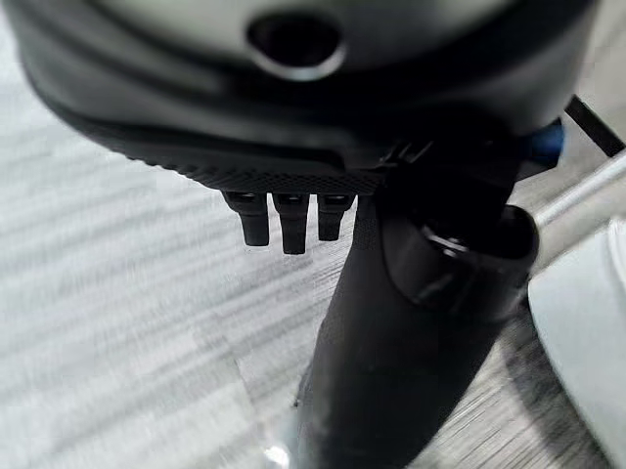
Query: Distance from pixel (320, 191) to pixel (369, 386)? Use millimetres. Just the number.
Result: 59
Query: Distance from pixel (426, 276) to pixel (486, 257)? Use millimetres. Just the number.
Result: 13
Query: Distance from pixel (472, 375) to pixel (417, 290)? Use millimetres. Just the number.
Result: 38
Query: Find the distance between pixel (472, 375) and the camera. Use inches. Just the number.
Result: 3.4
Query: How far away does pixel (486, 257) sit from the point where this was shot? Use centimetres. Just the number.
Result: 6.5
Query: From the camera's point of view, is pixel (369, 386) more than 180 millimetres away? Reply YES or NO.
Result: NO
